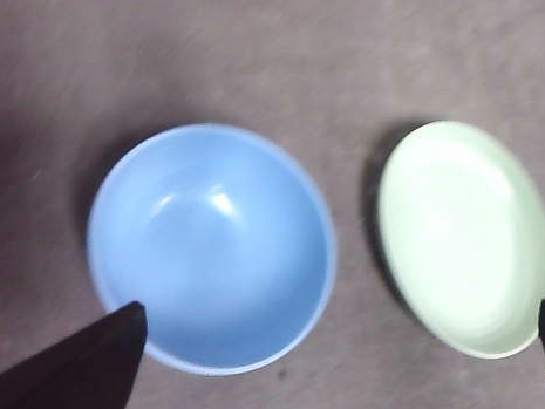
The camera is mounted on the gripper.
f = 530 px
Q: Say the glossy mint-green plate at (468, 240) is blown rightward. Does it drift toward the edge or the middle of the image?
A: the edge
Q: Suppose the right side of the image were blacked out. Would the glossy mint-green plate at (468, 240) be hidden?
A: yes
